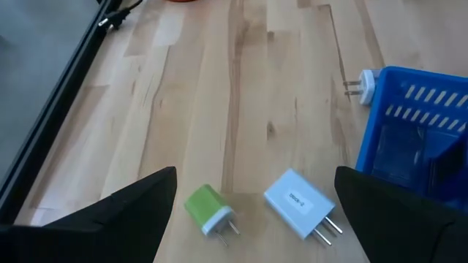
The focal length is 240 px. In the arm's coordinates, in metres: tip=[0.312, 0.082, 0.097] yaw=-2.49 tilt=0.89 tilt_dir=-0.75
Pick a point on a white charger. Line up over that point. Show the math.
White charger: pixel (297, 201)
Going straight down, the gripper lands at: (274, 219)
Offset right in the picture ≈ 0.020 m
Offset up in the picture ≈ 0.008 m
Picture right, in the arm's axes = (cos(yaw), sin(yaw)) = (cos(-2.49), sin(-2.49)) = (-0.795, -0.606)
Picture up, in the arm's axes = (-sin(yaw), cos(yaw)) = (0.606, -0.795)
Move = offset right × picture right + offset up × picture up = 0.020 × (-0.795, -0.606) + 0.008 × (0.606, -0.795) = (-0.011, -0.018) m
New position = tip + move = (0.312, 0.082) + (-0.011, -0.018) = (0.301, 0.064) m
Length of the move = √((-0.011)² + (-0.018)²) = 0.021 m
Lined up already (within 0.02 m)? 0.021 ≥ 0.02, so no
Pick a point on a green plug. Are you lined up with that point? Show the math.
Green plug: pixel (208, 209)
Going straight down, the gripper lands at: (274, 219)
Offset right in the picture ≈ -0.052 m
Offset up in the picture ≈ 0.004 m
Picture right, in the arm's axes = (cos(yaw), sin(yaw)) = (cos(-2.49), sin(-2.49)) = (-0.795, -0.606)
Picture up, in the arm's axes = (-sin(yaw), cos(yaw)) = (0.606, -0.795)
Move = offset right × picture right + offset up × picture up = -0.052 × (-0.795, -0.606) + 0.004 × (0.606, -0.795) = (0.044, 0.028) m
New position = tip + move = (0.312, 0.082) + (0.044, 0.028) = (0.356, 0.110) m
Length of the move = √(0.044² + 0.028²) = 0.052 m
Lined up (within 0.02 m)? 0.052 ≥ 0.02, so no
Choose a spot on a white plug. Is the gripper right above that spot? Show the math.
White plug: pixel (366, 84)
Going straight down, the gripper lands at: (274, 219)
Offset right in the picture ≈ 0.098 m
Offset up in the picture ≈ 0.114 m
Picture right, in the arm's axes = (cos(yaw), sin(yaw)) = (cos(-2.49), sin(-2.49)) = (-0.795, -0.606)
Picture up, in the arm's axes = (-sin(yaw), cos(yaw)) = (0.606, -0.795)
Move = offset right × picture right + offset up × picture up = 0.098 × (-0.795, -0.606) + 0.114 × (0.606, -0.795) = (-0.009, -0.150) m
New position = tip + move = (0.312, 0.082) + (-0.009, -0.150) = (0.303, -0.068) m
Length of the move = √((-0.009)² + (-0.150)²) = 0.150 m
Lined up (within 0.02 m)? 0.150 ≥ 0.02, so no
